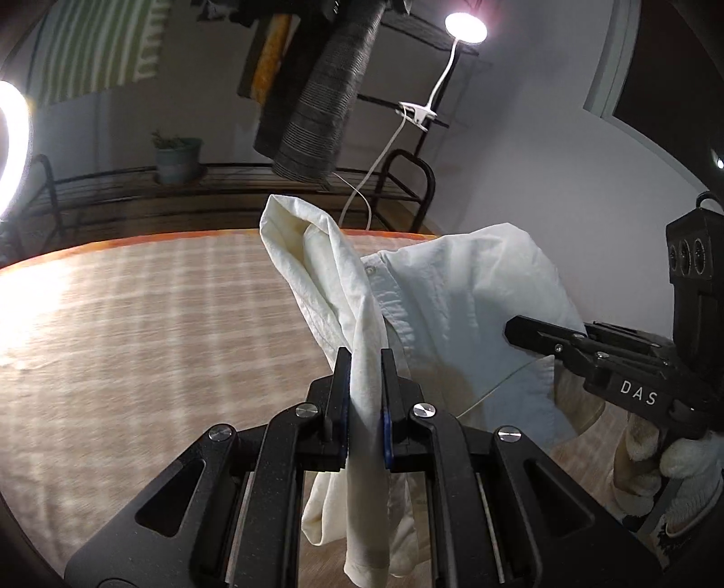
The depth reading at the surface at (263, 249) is 38.8 cm.
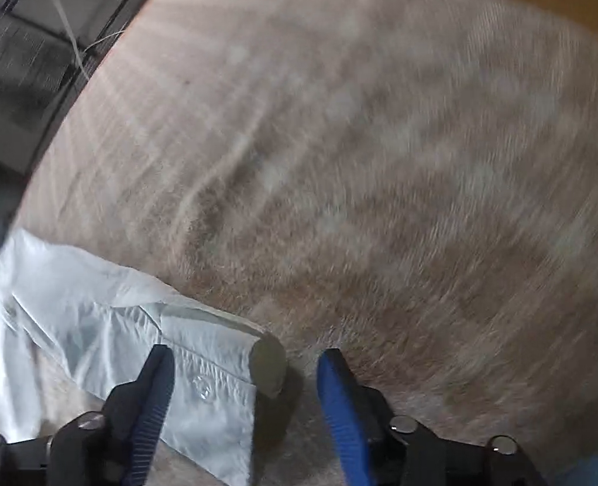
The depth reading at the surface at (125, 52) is 34.7 cm.
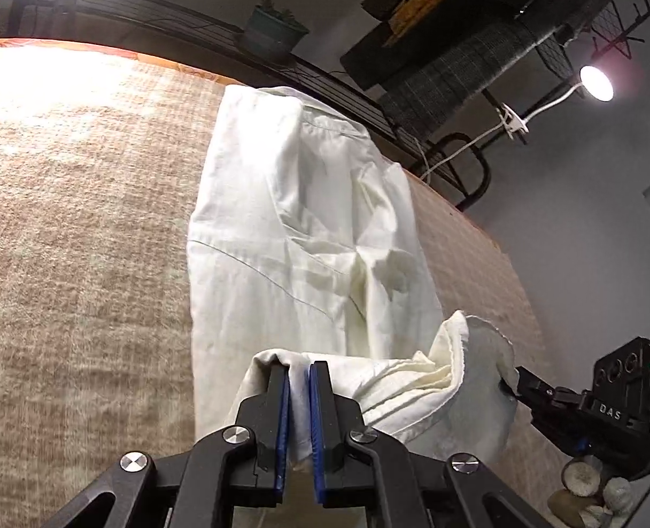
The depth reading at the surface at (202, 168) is 24.0 cm.
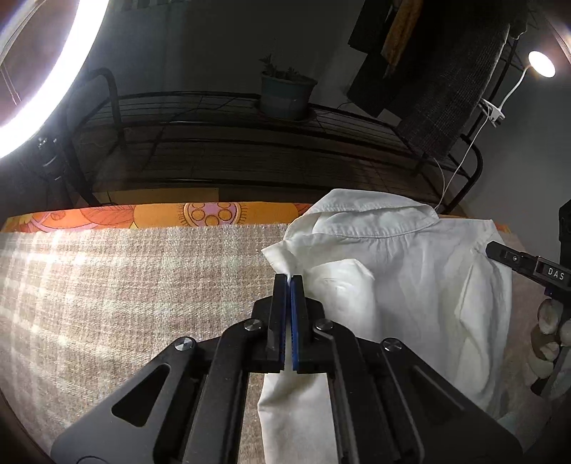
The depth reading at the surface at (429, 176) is 106.0 cm.
